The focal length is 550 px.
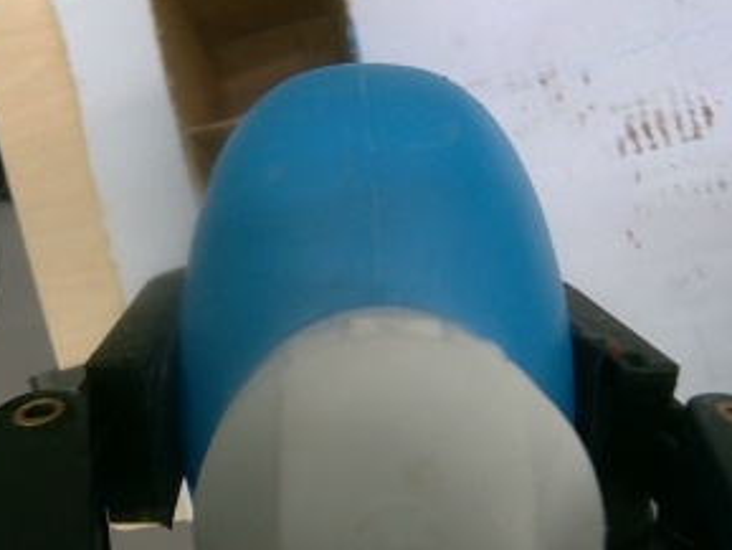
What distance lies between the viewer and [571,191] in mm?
450

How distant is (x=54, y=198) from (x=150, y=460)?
46.9 cm

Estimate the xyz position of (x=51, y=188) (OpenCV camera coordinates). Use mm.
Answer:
(-280, -77, 456)

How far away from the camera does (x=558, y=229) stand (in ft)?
1.486

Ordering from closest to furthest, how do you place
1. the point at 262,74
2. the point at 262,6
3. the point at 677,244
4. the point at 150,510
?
the point at 150,510 → the point at 262,6 → the point at 262,74 → the point at 677,244

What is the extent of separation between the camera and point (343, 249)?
68 mm

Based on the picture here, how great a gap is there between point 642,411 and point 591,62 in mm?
428

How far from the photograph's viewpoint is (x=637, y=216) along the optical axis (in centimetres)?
45.4

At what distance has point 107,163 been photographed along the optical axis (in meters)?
0.441

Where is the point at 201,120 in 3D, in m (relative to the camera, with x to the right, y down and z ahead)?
(-0.101, -0.094, 0.323)

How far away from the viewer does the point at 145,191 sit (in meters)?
0.443

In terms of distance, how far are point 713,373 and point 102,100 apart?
542 mm

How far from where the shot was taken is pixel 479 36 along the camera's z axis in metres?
0.436

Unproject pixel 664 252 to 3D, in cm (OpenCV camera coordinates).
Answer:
(23.0, -1.8, 45.8)

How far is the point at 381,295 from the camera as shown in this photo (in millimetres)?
66

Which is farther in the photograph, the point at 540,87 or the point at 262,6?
the point at 540,87

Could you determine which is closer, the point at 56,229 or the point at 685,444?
the point at 685,444

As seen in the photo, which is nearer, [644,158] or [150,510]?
[150,510]

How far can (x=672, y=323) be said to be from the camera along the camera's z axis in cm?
46.3

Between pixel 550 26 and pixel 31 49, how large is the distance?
1.421ft

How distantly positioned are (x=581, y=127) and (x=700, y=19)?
0.115 m

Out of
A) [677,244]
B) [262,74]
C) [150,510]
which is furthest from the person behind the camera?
[677,244]
